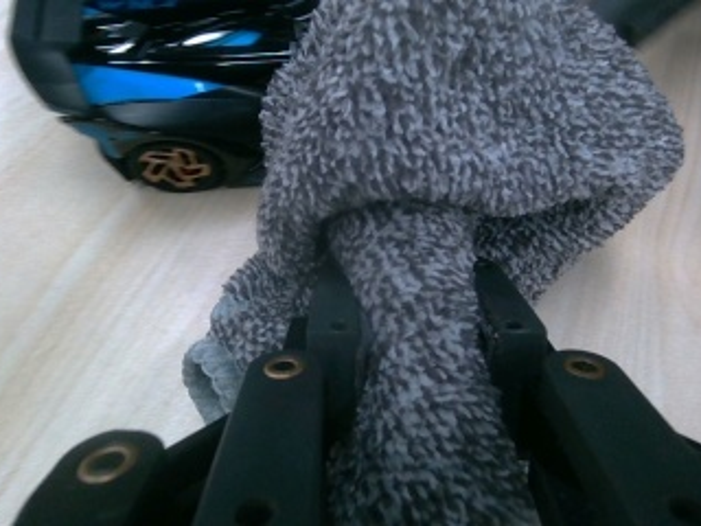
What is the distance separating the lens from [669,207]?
0.152 metres

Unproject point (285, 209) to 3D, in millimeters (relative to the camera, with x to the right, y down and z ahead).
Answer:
(-11, -9, 82)

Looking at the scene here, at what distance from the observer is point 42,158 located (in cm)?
13.1

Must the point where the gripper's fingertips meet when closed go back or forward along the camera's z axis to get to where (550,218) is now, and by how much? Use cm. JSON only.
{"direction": "back", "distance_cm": 1.8}

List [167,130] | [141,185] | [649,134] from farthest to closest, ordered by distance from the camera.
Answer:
1. [141,185]
2. [167,130]
3. [649,134]

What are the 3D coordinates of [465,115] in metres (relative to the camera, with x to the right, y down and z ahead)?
(0.018, -0.023, 0.075)

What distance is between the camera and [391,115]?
7.5cm

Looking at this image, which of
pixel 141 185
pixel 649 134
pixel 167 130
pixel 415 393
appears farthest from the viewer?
pixel 141 185

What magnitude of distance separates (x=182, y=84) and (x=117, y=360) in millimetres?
67

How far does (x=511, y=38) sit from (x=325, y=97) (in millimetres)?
31

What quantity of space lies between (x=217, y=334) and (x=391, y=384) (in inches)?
1.62

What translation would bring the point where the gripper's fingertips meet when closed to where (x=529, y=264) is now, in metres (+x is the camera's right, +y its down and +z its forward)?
(0.025, -0.007, -0.014)

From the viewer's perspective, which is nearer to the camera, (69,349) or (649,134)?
(649,134)

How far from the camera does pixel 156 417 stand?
10.8cm

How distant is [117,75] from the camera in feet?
0.363

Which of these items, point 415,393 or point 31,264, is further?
point 31,264

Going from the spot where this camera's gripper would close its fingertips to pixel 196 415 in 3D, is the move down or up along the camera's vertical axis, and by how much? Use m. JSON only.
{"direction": "down", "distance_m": 0.026}

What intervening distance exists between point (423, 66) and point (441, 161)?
0.052 feet

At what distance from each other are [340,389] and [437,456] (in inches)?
0.68

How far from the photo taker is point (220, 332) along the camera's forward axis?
9.3cm

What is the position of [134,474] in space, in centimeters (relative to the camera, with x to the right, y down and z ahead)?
(-2.5, 2.4, 5.5)

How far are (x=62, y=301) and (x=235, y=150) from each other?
0.183 feet

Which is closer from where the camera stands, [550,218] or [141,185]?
[550,218]

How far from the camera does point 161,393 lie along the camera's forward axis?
110 millimetres

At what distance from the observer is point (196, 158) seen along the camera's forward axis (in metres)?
0.118

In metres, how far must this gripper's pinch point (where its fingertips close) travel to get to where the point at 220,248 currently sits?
0.050

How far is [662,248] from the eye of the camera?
14.5cm
